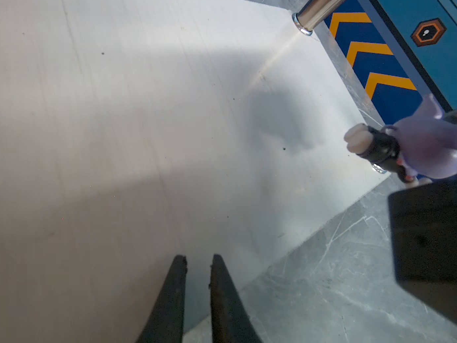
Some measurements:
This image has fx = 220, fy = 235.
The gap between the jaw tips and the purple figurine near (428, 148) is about 128 mm.
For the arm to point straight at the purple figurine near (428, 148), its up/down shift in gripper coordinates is 34 mm up.
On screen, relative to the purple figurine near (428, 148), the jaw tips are lower.
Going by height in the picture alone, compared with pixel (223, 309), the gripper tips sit higher.
